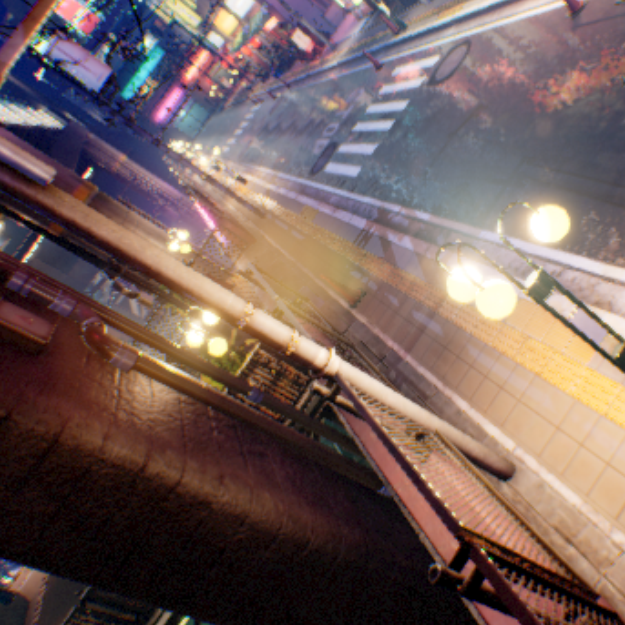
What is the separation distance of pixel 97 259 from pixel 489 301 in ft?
57.5

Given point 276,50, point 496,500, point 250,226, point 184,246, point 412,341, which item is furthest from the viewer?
point 276,50

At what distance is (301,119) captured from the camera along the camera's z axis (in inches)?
1032

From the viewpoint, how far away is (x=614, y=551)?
4.41m

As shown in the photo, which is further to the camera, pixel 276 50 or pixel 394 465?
pixel 276 50

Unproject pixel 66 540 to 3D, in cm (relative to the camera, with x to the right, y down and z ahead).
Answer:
(-217, 204, 585)

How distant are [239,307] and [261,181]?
20884mm

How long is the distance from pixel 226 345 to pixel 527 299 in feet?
15.6

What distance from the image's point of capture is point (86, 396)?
6.12 meters

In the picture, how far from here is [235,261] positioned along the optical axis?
18985 mm

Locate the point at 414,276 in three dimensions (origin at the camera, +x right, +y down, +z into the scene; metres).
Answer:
(1.72, -0.62, 9.43)

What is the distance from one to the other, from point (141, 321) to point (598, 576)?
6007 cm

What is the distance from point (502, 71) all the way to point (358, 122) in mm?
7356

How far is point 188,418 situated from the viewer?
23.4 feet

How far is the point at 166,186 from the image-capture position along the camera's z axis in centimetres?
4920

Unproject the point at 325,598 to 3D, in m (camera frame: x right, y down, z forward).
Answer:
(0.20, 3.17, 6.80)

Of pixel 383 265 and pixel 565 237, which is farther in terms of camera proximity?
pixel 383 265

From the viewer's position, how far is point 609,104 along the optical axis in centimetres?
770

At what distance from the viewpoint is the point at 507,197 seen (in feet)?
28.6

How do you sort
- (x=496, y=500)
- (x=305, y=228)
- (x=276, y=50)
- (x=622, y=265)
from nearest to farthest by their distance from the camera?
(x=496, y=500) → (x=622, y=265) → (x=305, y=228) → (x=276, y=50)

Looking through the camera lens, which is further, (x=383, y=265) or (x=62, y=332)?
(x=383, y=265)

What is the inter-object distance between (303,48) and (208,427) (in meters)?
27.5

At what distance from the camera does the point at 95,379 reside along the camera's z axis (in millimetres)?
6584
